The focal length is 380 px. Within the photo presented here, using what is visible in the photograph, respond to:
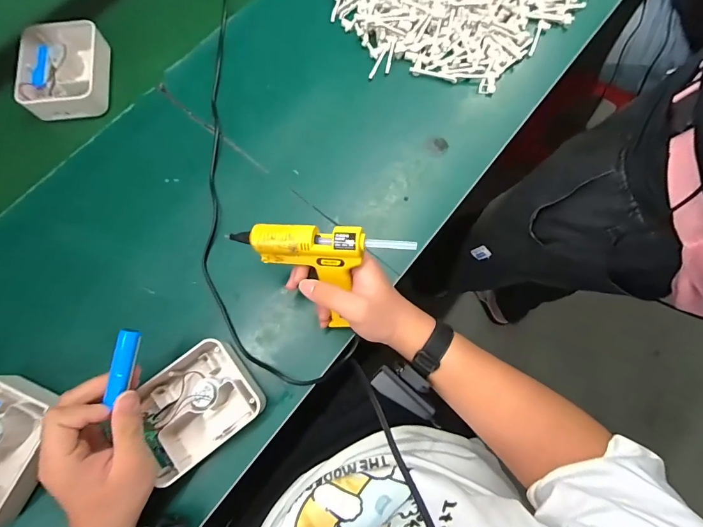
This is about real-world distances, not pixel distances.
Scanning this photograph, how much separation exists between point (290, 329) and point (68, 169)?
0.382 metres

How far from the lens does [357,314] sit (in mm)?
370

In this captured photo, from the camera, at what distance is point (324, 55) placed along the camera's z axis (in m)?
0.563

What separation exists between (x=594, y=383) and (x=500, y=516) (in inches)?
43.70

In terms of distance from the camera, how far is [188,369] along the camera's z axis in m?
0.423

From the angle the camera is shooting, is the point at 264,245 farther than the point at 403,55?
No

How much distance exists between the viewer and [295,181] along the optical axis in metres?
0.514

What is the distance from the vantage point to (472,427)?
39.8cm

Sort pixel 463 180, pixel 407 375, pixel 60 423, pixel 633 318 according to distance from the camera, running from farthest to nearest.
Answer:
pixel 633 318
pixel 463 180
pixel 407 375
pixel 60 423

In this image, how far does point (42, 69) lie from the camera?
0.519 metres

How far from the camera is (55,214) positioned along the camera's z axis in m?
0.541

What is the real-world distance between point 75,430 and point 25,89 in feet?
1.532

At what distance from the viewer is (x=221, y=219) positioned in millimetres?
480

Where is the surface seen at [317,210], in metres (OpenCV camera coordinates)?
(-0.047, -0.071, 0.508)

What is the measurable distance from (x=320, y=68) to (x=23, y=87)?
400 millimetres

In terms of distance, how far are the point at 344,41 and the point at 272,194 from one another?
0.878 ft

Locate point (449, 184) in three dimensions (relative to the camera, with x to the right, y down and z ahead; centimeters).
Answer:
(13.3, -10.7, 51.2)

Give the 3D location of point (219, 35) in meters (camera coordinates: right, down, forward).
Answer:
(-0.196, -0.338, 0.557)

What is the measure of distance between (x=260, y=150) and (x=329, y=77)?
15.6 cm

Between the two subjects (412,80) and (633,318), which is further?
(633,318)

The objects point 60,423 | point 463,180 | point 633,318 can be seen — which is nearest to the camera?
point 60,423

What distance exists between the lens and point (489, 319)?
1.209 m

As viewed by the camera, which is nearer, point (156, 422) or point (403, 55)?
point (156, 422)
